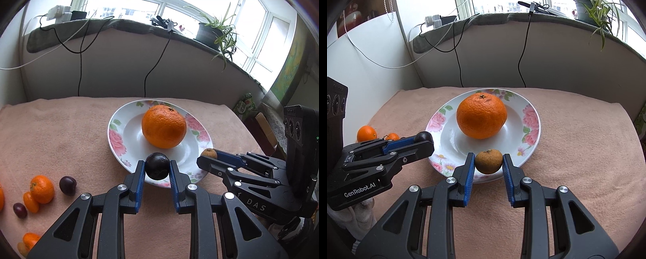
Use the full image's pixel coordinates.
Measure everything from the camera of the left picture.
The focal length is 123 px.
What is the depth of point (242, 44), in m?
1.070
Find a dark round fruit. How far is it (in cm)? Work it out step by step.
Location: (157, 166)
Edge pixels: (144, 165), (169, 167)
Size in the image = √((169 − 144)² + (167 − 165)²) = 25 px
True size ≈ 2.3 cm
Distance from the camera = focal length × true size ÷ size in the image = 123 × 2.3 ÷ 25 = 11.3 cm
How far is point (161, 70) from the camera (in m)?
0.399
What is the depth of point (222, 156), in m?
0.155
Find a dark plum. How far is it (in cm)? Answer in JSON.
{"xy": [67, 185], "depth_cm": 10.8}
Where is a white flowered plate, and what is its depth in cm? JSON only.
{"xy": [119, 137], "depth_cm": 17.5}
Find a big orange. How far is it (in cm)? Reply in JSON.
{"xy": [164, 126], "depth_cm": 17.1}
